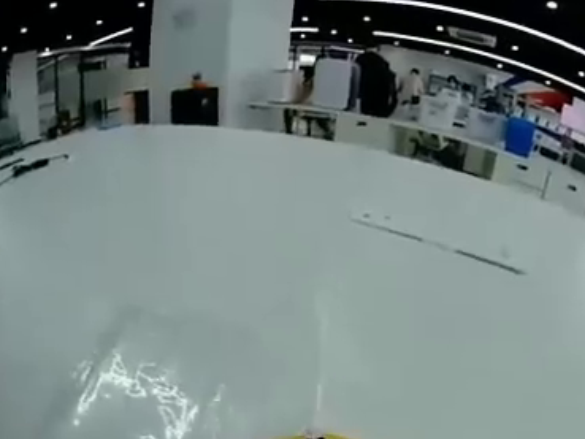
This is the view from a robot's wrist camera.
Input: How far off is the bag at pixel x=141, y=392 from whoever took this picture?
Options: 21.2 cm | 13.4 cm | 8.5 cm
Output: 21.2 cm
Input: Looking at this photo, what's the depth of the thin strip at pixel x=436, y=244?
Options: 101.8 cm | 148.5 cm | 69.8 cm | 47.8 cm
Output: 47.8 cm
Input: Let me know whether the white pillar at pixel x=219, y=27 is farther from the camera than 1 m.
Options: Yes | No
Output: Yes
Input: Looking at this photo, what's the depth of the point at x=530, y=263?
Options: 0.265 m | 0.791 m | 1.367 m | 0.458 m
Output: 0.458 m
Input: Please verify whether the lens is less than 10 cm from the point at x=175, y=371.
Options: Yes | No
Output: No
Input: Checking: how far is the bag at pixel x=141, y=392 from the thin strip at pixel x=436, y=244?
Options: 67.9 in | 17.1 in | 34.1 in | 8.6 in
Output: 17.1 in
